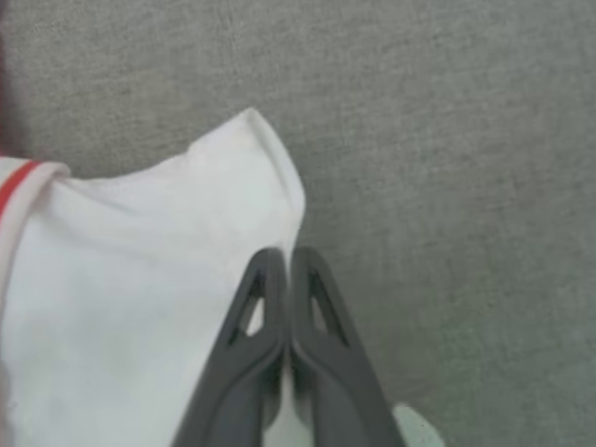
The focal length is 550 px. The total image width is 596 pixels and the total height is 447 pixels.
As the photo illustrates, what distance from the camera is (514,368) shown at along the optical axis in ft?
0.456

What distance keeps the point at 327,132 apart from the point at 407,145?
0.022 meters

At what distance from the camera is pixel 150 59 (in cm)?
16.2

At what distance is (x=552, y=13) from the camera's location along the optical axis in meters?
0.156

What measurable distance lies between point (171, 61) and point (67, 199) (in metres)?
0.056

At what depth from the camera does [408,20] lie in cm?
15.8

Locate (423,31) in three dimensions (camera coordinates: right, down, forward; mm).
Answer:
(36, -55, 157)

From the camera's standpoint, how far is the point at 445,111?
0.152m

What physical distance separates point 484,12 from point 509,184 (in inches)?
2.01

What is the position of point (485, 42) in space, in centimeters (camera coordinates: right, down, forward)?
(5.3, -5.1, 15.5)

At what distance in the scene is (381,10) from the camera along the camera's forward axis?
160 millimetres

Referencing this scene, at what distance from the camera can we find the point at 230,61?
16.0 cm

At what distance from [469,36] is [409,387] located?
0.099 metres

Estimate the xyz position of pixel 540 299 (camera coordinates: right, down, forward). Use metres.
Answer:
(0.063, 0.020, 0.141)

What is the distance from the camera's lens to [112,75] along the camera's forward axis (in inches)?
6.38

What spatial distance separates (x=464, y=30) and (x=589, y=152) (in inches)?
1.91

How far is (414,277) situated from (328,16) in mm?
80

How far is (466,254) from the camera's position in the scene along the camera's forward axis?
0.144 metres
